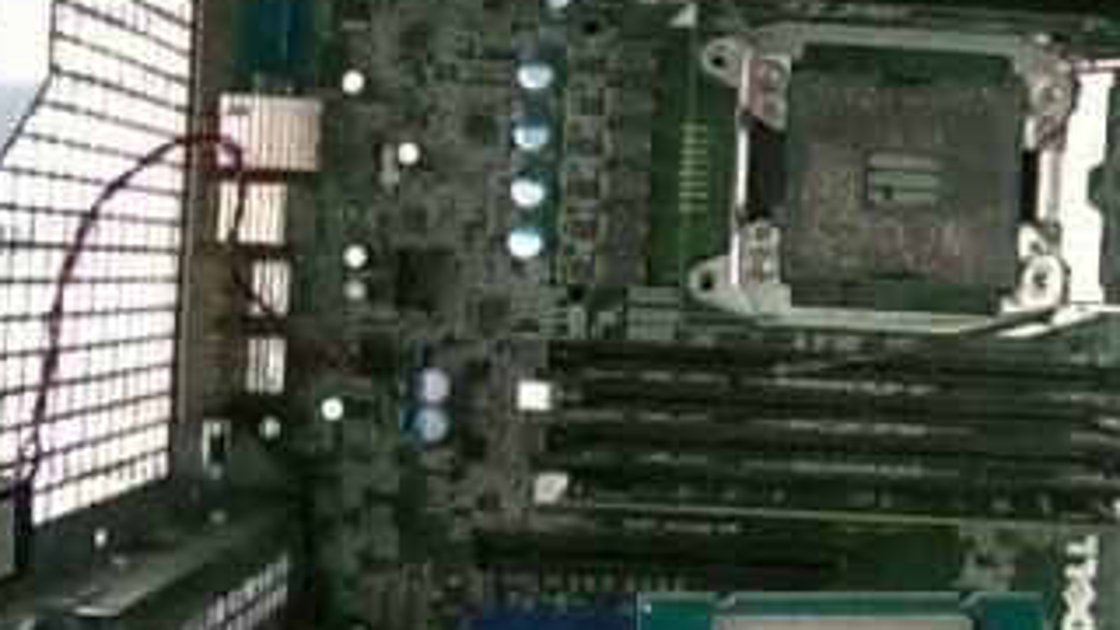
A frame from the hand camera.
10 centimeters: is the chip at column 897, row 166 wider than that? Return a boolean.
false
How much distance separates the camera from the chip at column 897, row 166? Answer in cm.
The chip at column 897, row 166 appears at a camera distance of 34.7 centimeters.
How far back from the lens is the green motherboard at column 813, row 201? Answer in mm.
Seen from the camera, the green motherboard at column 813, row 201 lies at a depth of 345 millimeters.
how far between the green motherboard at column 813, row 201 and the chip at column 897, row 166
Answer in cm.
The distance from the green motherboard at column 813, row 201 to the chip at column 897, row 166 is 2.3 centimeters.
